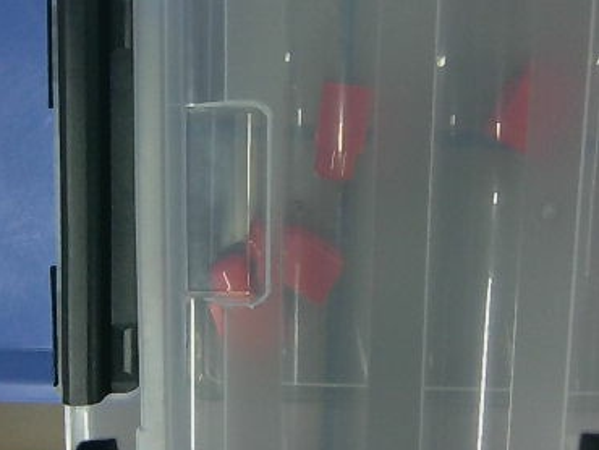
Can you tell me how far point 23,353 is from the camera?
49.7 centimetres

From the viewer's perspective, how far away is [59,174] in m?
0.300

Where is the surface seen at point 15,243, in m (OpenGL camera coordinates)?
(-0.183, -0.012, -0.483)

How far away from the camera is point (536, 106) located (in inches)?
11.19

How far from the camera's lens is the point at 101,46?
0.949 ft

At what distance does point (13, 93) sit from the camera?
463 mm

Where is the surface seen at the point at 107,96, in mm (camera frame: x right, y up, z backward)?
(-77, 51, -296)

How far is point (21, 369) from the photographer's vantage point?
48.9 cm

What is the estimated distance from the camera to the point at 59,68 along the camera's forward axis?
290 mm

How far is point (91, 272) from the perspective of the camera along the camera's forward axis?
304 mm

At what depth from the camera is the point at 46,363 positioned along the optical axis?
0.493 metres
